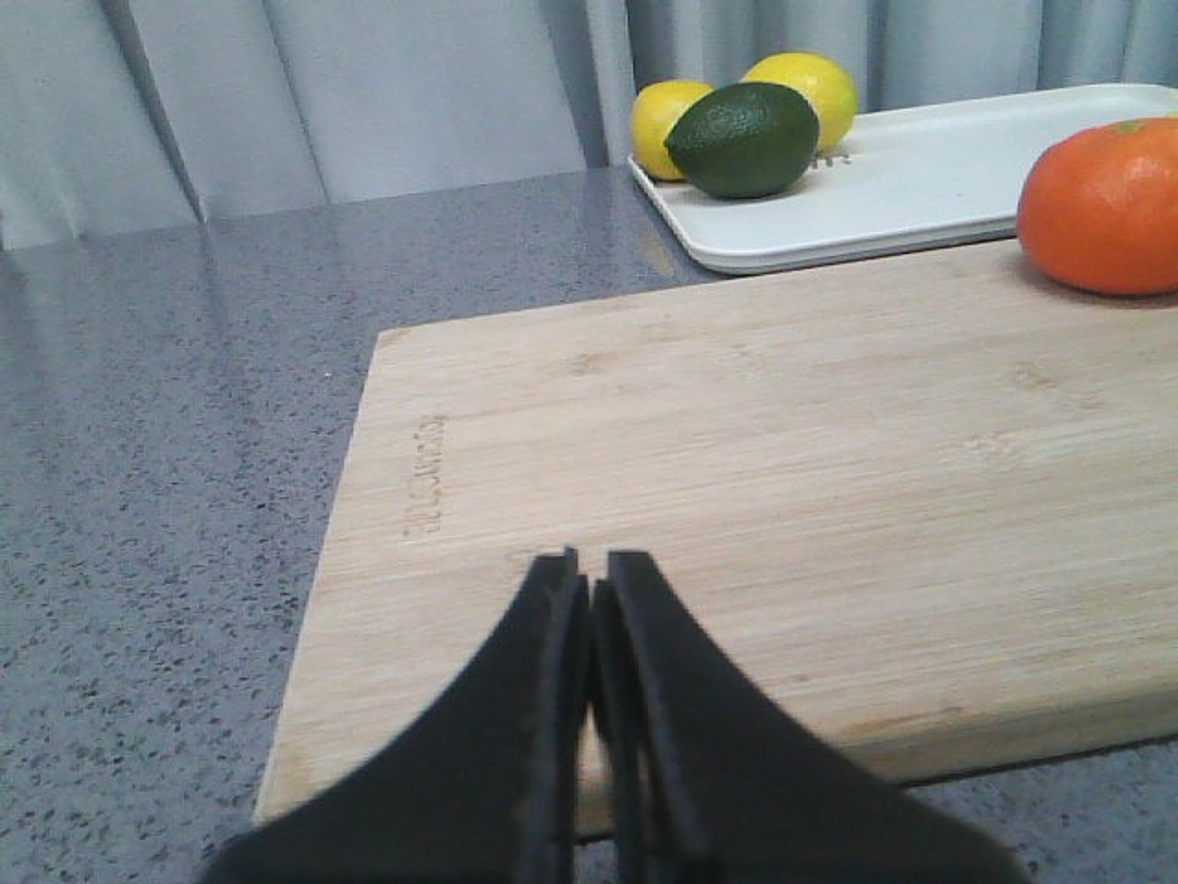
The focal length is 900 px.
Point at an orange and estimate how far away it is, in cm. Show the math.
Position in the image: (1097, 203)
Endpoints: (1097, 127), (1097, 291)
Size in the image = 291 - 127 = 164 px
Real size ≈ 5.8 cm
Distance = focal length · real size / size in the image = 900 · 5.8 / 164 = 31.8 cm
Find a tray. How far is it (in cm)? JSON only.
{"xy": [926, 175], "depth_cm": 53.6}
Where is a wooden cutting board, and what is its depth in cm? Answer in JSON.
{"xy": [897, 468], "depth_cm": 23.9}
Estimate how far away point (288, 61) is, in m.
0.620
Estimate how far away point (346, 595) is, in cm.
21.6
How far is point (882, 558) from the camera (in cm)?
20.6
